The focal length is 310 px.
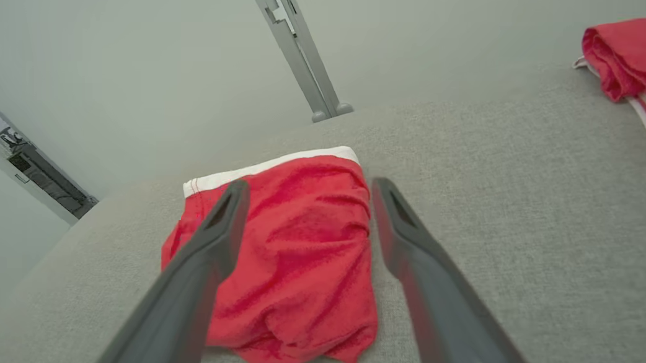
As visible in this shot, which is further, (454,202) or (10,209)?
(10,209)

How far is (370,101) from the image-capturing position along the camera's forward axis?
74.5 cm

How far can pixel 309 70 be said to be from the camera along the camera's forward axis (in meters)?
0.71

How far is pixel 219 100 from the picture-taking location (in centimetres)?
80.2

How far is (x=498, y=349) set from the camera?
5.8 cm

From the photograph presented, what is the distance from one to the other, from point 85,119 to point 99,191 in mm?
370

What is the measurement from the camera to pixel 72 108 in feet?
2.94

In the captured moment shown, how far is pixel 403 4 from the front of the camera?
1.940 feet

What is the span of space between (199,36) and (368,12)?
0.39 meters

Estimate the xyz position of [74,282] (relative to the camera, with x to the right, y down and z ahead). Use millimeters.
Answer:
(-327, 135, 381)

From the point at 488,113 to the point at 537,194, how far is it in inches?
4.39

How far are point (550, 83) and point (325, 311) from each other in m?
0.29

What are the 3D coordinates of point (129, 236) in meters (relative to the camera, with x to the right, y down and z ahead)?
(-0.266, 0.076, 0.405)

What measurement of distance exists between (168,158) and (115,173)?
0.918ft

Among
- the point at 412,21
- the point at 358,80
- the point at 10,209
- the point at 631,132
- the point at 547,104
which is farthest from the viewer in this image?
the point at 10,209

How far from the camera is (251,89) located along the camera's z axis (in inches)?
30.12

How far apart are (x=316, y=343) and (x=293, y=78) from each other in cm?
65.5

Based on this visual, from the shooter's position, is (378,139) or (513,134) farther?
(378,139)

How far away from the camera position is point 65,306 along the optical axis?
1.138ft

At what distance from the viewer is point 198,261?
7.5 cm

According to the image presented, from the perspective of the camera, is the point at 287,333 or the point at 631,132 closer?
the point at 287,333

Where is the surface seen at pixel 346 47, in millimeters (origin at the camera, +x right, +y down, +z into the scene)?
(52, -295, 664)

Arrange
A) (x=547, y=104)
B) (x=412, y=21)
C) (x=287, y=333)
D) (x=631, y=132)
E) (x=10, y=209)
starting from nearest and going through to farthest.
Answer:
(x=287, y=333) < (x=631, y=132) < (x=547, y=104) < (x=412, y=21) < (x=10, y=209)
